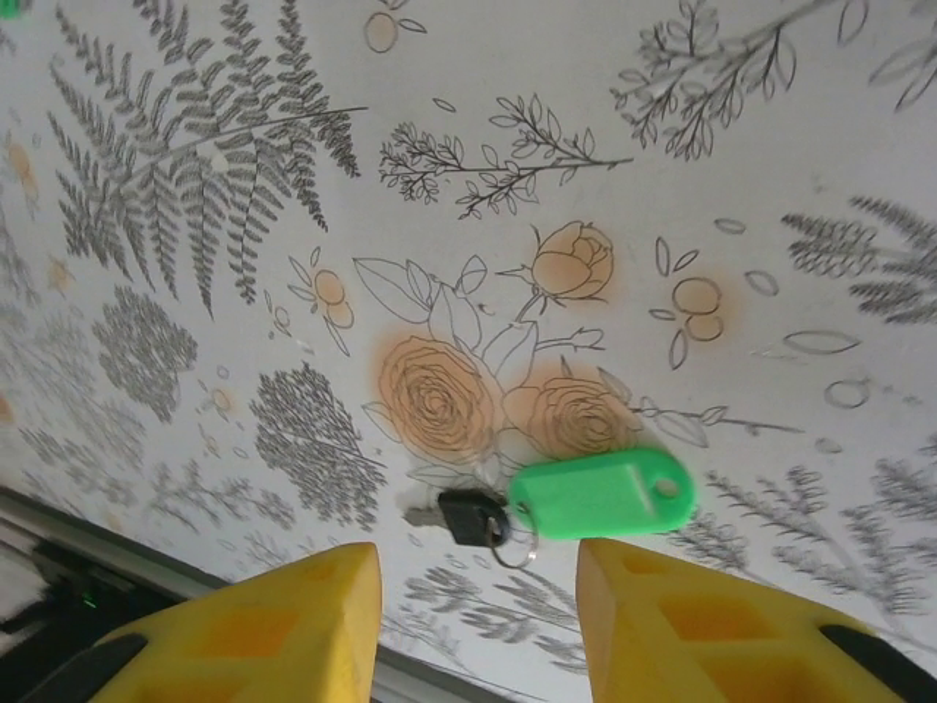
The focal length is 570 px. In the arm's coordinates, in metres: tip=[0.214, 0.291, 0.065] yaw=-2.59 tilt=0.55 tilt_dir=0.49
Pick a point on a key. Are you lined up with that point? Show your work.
Key: pixel (600, 494)
Where the gripper would land: (594, 424)
Error right in the picture ≈ 0.004 m
Error up in the picture ≈ -0.017 m
Picture right, in the arm's axes = (cos(yaw), sin(yaw)) = (cos(-2.59), sin(-2.59)) = (-0.852, -0.524)
Picture up, in the arm's axes = (-sin(yaw), cos(yaw)) = (0.524, -0.852)
Move = error right × picture right + error up × picture up = 0.004 × (-0.852, -0.524) + (-0.017) × (0.524, -0.852) = (-0.012, 0.012) m
Goal = tip + move = (0.214, 0.291) + (-0.012, 0.012) = (0.202, 0.303) m
Length of the move = √((-0.012)² + 0.012²) = 0.017 m
Lined up (within 0.02 m)? 0.017 < 0.02, so yes
